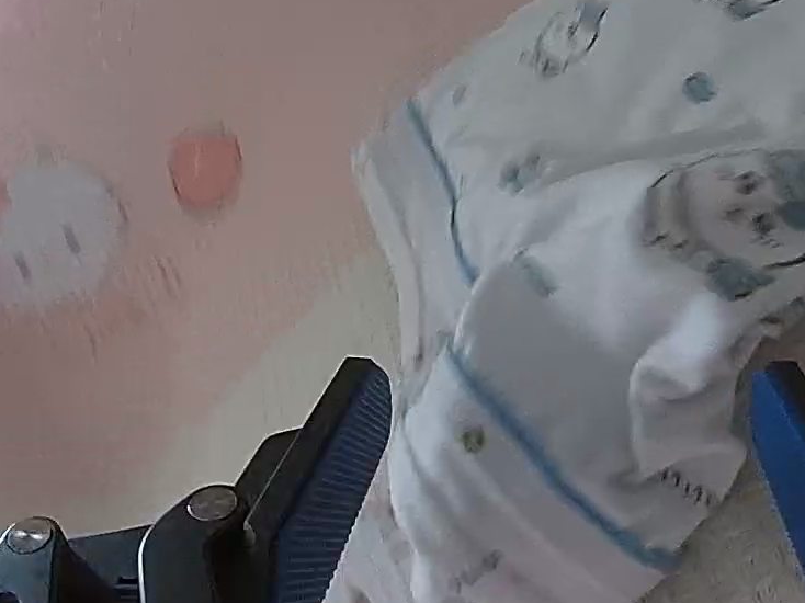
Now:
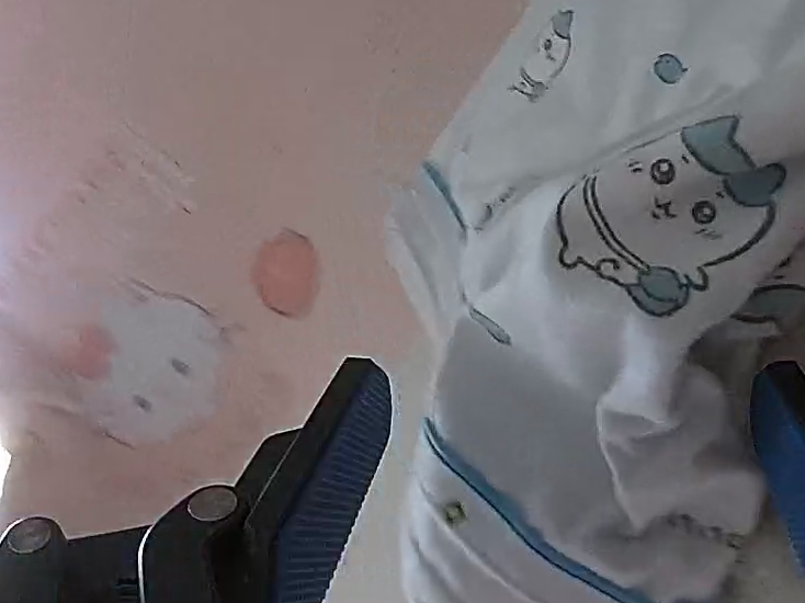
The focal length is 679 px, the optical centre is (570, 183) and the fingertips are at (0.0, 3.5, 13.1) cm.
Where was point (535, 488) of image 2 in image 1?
[556, 427]
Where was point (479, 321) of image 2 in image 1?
[528, 269]
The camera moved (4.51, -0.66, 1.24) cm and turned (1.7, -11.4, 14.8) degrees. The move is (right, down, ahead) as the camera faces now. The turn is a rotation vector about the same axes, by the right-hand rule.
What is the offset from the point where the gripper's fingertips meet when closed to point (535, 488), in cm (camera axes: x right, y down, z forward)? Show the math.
Same point in image 1: (556, 427)
Lens distortion: significant, but it mostly cancels in the depth
Corrected for the turn = (556, 427) rotated by (-1.7, 11.4, -14.8) degrees = (760, 434)
Shift in x = 760 - 535 = 225 px
Pixels from centre = 760 - 570 = 190 px
Depth = (focal length * move right - pixels from centre * move ahead) / shift = (679 * 4.51 - 190 * 1.24) / 225 = (3062.29 - 235.6) / 225 = 2826.69 / 225 = 12.6 cm
Right of the camera ≈ -0.7 cm
Down from the camera ≈ 6.0 cm
Offset = (right, down, depth) - fingertips = (-0.7, 6.0, 12.6) - (0.0, 3.5, 13.1) = (-0.7, 2.5, -0.5) cm
Would closing now pinch that exact spot? no
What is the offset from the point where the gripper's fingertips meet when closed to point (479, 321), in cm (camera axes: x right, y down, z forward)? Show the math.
Same point in image 1: (528, 269)
Lens distortion: small
Corrected for the turn = (528, 269) rotated by (-1.7, 11.4, -14.8) degrees = (689, 281)
Shift in x = 689 - 479 = 210 px
Pixels from centre = 689 - 570 = 119 px
Depth = (focal length * move right - pixels from centre * move ahead) / shift = (679 * 4.51 - 119 * 1.24) / 210 = (3062.29 - 147.56) / 210 = 2914.73 / 210 = 13.9 cm
Right of the camera = (x - centre x) * depth / focal length = (479 - 570) * 13.9 / 679 = -1.9 cm
Down from the camera = (y - centre y) * depth / focal length = (321 - 183) * 13.9 / 679 = 2.8 cm
Offset = (right, down, depth) - fingertips = (-1.9, 2.8, 13.9) - (0.0, 3.5, 13.1) = (-1.9, -0.7, 0.8) cm
Would closing now pinch that exact spot? maybe
